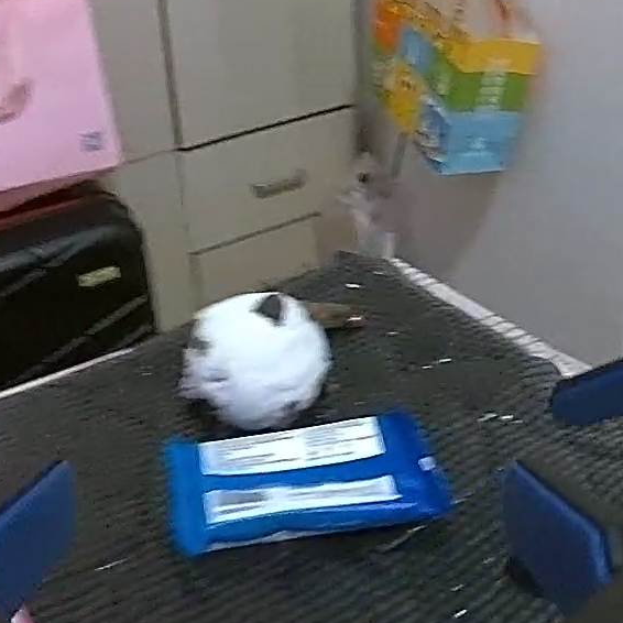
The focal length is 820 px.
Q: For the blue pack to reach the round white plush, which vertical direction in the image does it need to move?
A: up
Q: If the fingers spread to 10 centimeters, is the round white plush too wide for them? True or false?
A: false
